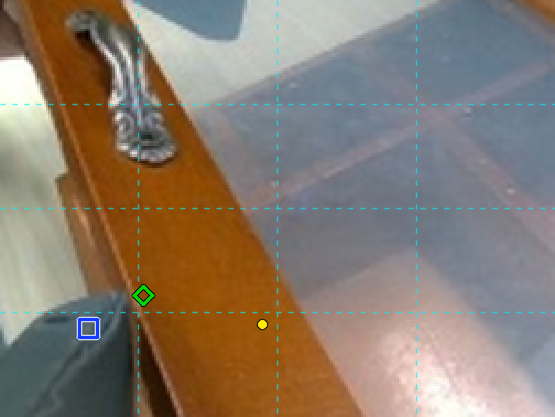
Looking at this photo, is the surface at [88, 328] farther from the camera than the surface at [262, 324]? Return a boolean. False
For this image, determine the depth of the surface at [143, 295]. 0.113 m
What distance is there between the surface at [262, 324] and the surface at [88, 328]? 0.031 m
